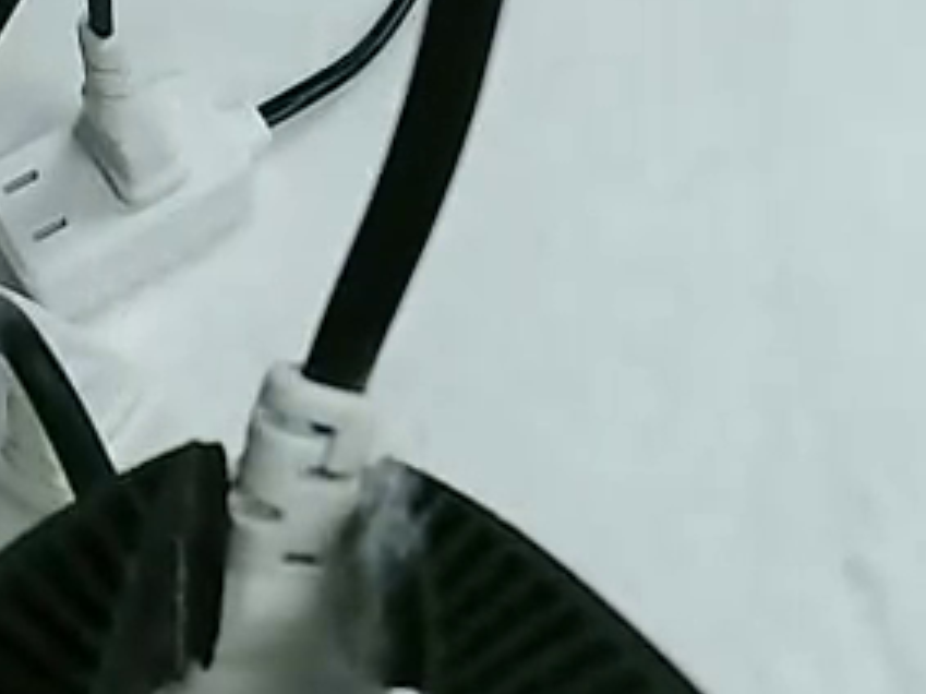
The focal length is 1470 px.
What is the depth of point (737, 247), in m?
0.281
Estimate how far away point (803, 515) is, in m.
0.260
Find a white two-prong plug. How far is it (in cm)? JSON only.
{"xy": [119, 198], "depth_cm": 27.0}
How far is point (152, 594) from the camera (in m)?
0.113
